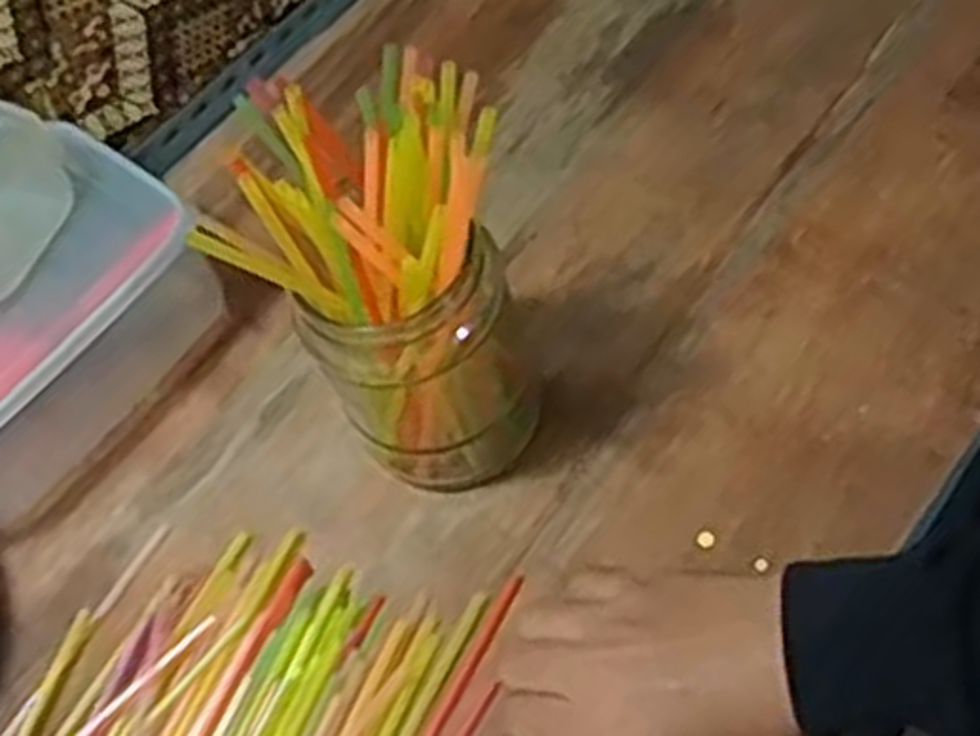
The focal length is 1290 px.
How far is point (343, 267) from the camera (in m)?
0.554
